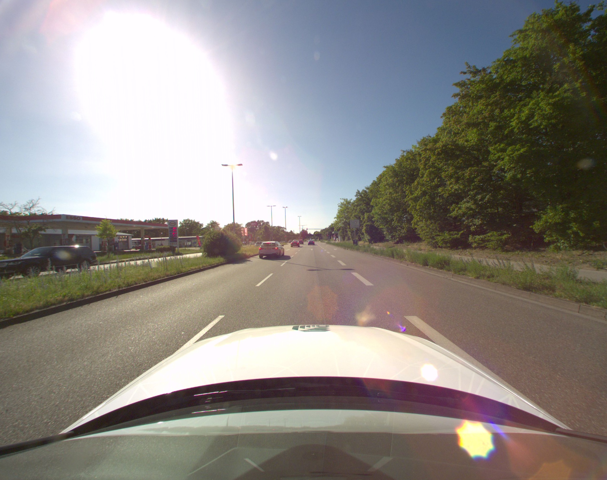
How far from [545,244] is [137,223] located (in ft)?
188

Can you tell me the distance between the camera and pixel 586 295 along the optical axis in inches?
184

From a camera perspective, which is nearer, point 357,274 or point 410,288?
point 410,288

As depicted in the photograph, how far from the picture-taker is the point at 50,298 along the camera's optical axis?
5.21 m

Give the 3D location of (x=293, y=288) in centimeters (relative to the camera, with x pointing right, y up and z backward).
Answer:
(-45, -151, -704)

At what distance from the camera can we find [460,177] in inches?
514

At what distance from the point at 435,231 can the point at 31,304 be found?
20.8m

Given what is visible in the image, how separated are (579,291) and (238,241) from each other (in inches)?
753

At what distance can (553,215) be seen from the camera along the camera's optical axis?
9.45 meters

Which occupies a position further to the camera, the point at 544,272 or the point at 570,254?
the point at 570,254

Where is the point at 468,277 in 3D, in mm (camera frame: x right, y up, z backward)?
(5510, -1302, -7802)

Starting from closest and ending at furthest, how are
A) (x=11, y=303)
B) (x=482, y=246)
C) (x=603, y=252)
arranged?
(x=11, y=303), (x=603, y=252), (x=482, y=246)

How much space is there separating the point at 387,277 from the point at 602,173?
30.6 ft

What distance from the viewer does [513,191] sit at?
1260 cm

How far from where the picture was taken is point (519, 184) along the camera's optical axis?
1120 centimetres

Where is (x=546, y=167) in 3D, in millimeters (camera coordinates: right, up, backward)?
(9874, 2893, -9387)

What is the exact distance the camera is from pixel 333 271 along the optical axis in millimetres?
10812

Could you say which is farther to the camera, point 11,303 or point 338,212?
point 338,212

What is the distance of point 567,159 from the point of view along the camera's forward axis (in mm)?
9398

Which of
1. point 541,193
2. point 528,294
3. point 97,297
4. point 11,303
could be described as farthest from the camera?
point 541,193

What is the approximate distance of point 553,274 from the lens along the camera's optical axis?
6.38m

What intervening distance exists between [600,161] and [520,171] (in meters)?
2.26

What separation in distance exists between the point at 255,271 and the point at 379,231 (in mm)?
29800
